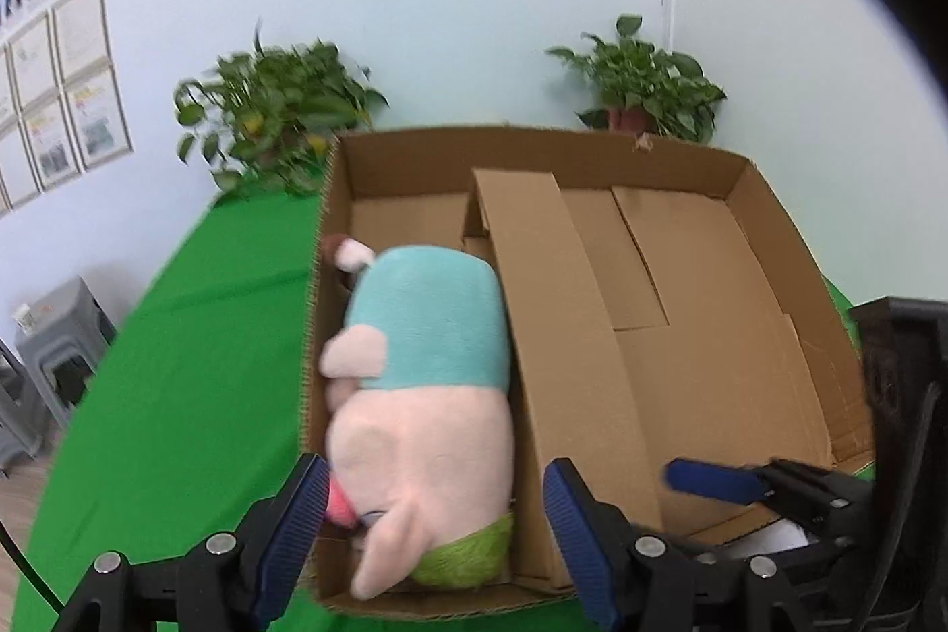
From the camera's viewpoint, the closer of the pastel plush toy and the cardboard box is the pastel plush toy.
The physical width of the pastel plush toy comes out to 8.3 centimetres.
